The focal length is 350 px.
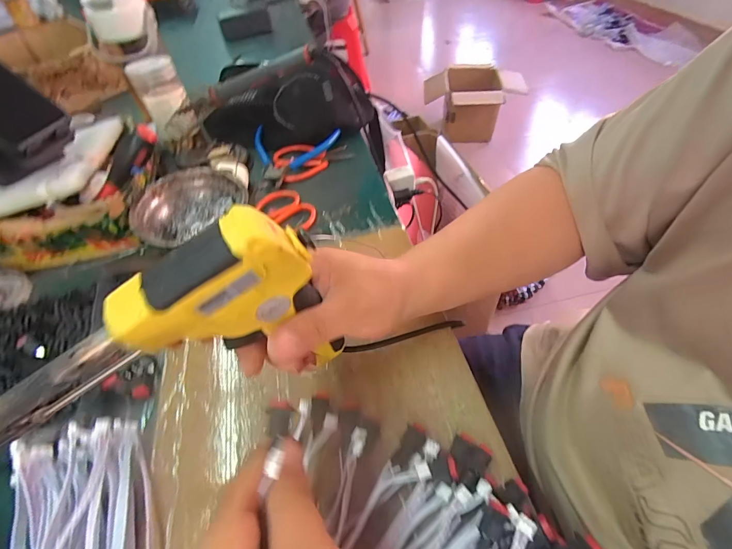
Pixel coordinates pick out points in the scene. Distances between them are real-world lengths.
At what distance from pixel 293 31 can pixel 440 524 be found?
1452 millimetres

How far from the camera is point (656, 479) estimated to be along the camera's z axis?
22.1 centimetres

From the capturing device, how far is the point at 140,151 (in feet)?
1.21

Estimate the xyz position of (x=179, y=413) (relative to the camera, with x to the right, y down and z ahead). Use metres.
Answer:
(-0.153, 0.114, 0.290)

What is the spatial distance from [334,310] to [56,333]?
30.7 cm

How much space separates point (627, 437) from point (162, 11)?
1388 millimetres

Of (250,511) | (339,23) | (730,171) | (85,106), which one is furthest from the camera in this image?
(339,23)

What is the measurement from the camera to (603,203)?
283 mm

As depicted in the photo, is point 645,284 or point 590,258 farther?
point 590,258

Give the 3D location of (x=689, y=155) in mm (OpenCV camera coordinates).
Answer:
(202, -75, 221)

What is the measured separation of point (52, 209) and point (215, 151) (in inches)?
8.16

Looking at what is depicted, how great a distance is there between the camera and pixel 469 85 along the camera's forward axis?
6.163ft

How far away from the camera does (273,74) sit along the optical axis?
1.349 ft

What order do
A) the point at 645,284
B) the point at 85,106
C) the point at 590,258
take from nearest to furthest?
the point at 645,284 → the point at 590,258 → the point at 85,106

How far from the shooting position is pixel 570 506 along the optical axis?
257 mm

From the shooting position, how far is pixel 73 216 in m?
0.38

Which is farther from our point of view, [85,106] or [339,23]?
[339,23]

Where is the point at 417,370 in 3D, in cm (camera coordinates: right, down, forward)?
(4.3, 8.1, 29.7)

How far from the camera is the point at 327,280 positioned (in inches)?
8.95

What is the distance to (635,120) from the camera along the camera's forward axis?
0.26 m

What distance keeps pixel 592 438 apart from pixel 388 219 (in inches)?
11.31

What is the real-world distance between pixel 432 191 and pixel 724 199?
39.4 cm

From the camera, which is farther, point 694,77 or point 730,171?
point 694,77
